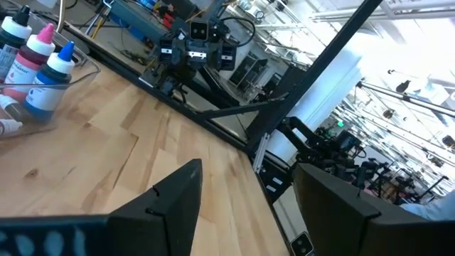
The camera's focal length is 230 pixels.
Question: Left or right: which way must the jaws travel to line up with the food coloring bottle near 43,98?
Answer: left

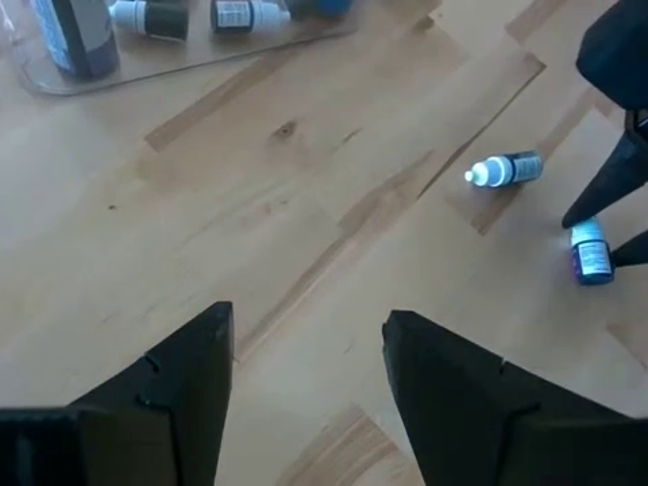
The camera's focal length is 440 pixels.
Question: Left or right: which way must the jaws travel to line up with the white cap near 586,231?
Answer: right

